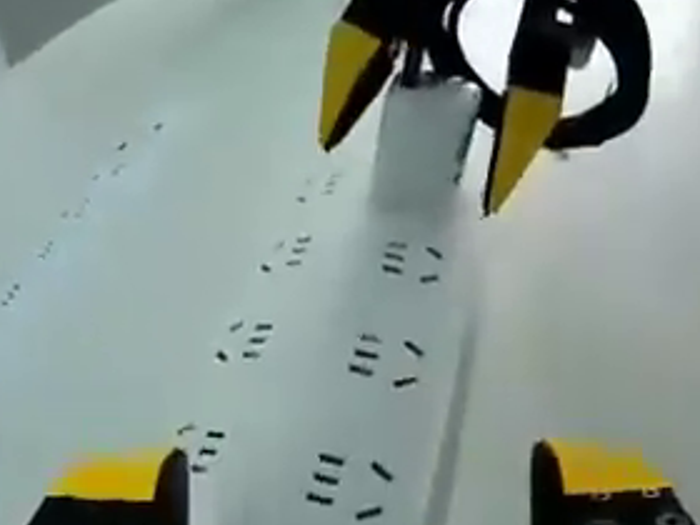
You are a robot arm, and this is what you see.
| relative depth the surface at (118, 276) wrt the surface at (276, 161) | -5 centimetres |
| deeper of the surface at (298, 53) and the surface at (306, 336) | the surface at (298, 53) |
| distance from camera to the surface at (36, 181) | 38 centimetres |
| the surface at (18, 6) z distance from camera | 283 centimetres |
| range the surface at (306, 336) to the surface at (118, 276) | 15 centimetres |
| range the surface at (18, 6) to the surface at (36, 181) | 360 centimetres |
